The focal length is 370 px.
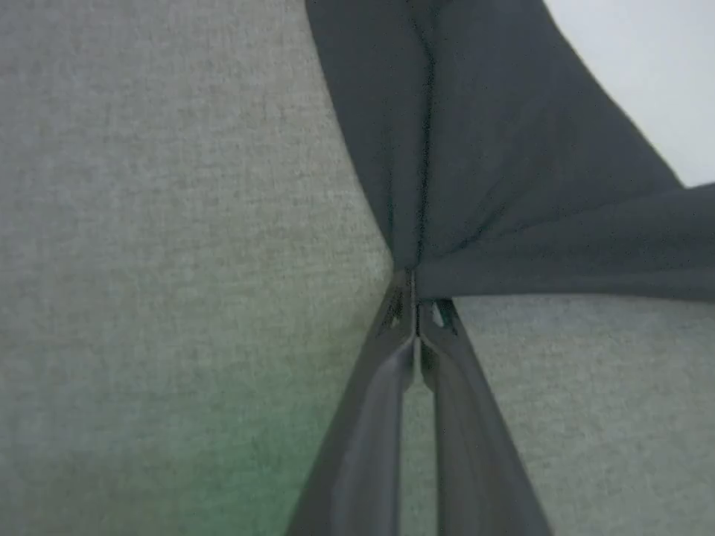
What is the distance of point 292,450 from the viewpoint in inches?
4.18

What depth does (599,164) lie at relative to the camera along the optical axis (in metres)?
0.121

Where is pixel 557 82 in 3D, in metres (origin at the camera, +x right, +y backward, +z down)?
(0.073, -0.125, -0.069)

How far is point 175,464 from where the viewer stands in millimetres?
106

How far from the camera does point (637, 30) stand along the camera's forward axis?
12.7 cm

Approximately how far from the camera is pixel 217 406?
108mm

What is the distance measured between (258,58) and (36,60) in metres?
0.068

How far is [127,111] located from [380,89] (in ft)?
0.262

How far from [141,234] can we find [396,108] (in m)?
0.089

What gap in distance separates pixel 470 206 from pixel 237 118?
0.079 m

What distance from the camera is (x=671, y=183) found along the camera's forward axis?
118 mm

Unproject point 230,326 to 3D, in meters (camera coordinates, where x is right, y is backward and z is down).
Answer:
(-0.036, -0.111, 0.017)

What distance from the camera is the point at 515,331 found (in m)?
0.114

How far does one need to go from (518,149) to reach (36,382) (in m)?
0.163

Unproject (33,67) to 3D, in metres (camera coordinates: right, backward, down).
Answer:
(-0.101, -0.120, -0.063)

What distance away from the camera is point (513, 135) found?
12.4cm

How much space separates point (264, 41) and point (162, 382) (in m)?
0.110

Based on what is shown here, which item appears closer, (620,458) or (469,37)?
(620,458)

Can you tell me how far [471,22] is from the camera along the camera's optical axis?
0.418 ft
